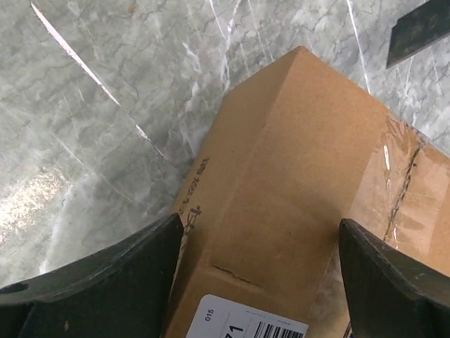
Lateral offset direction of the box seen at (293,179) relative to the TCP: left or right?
For the box seen at (293,179), it's right.
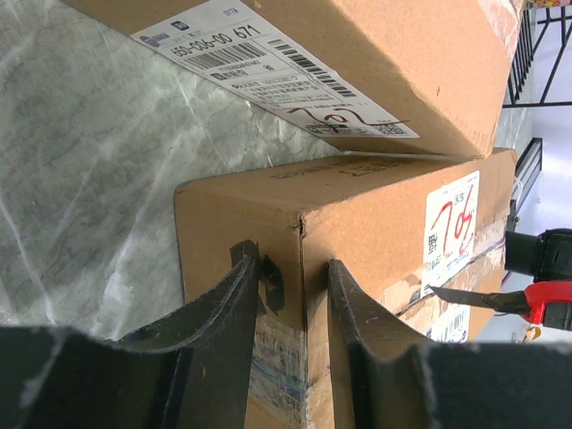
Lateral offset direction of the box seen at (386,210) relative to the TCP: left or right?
For the box seen at (386,210), it's right.
